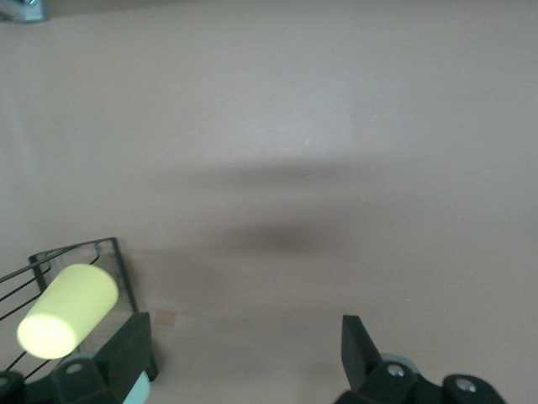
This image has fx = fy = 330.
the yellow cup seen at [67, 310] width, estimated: 0.067m
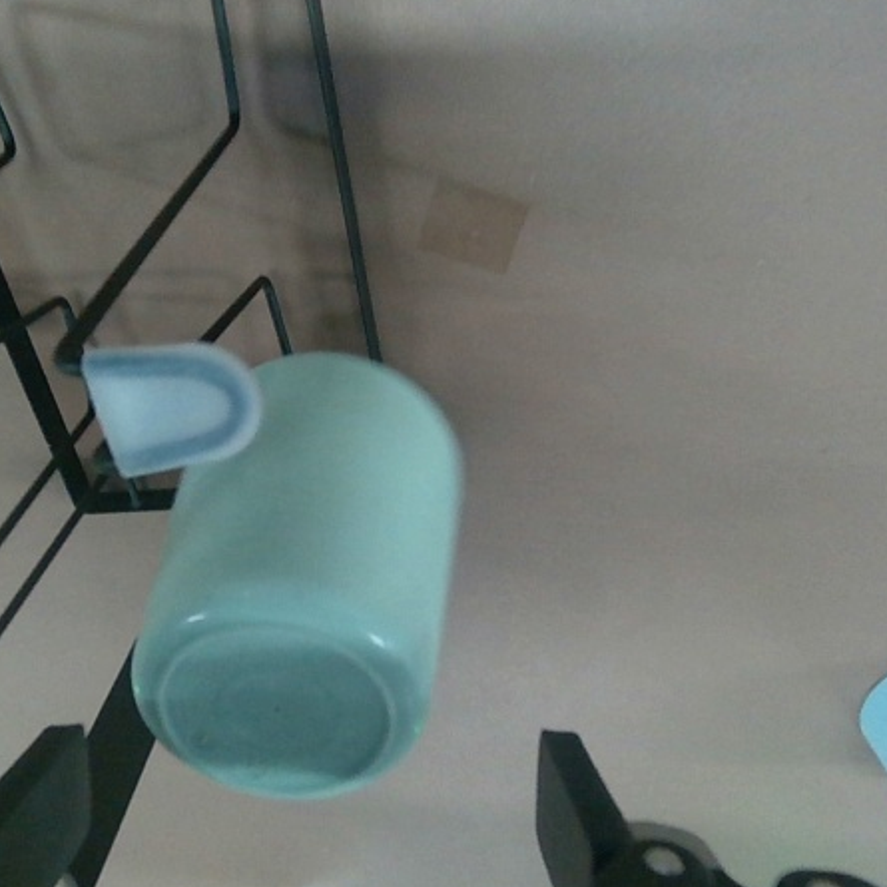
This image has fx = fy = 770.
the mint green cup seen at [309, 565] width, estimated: 0.060m
